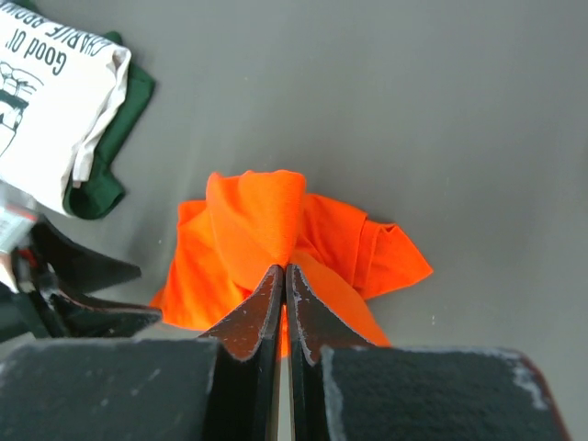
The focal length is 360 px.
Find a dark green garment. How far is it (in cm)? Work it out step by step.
Position in the image: (90, 201)
Edge pixels: (81, 217), (153, 80)
Size in the image = √((153 − 81)² + (217 − 80)²) = 155 px
Actual size ≈ 18.9 cm
Depth = focal length × actual size / size in the image = 360 × 18.9 / 155 = 43.9 cm
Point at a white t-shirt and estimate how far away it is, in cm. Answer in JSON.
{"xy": [62, 73], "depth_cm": 43.4}
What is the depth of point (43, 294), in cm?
27.0
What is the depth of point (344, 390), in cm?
3.2
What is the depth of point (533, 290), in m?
0.32
